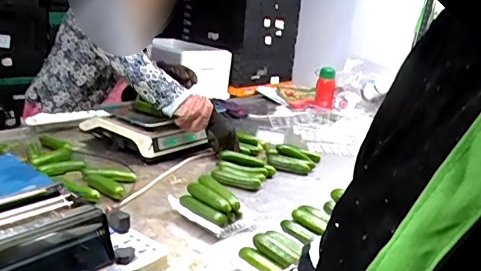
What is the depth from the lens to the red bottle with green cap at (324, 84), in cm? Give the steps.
Opposite edges: (329, 66), (322, 107)
Actual span across the line of sight ≈ 16.7 cm
Apparent span = sqrt((329 - 322)^2 + (107 - 66)^2) = 42 px
Focal length ≈ 460 px
Depth = focal length * actual span / apparent span = 460 * 16.7 / 42 = 182.9 cm
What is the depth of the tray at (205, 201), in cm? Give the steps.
Opposite edges: (189, 183), (230, 224)
Actual span across the line of sight ≈ 12.3 cm
Apparent span = sqrt((230 - 189)^2 + (224 - 183)^2) = 58 px
Depth = focal length * actual span / apparent span = 460 * 12.3 / 58 = 97.6 cm
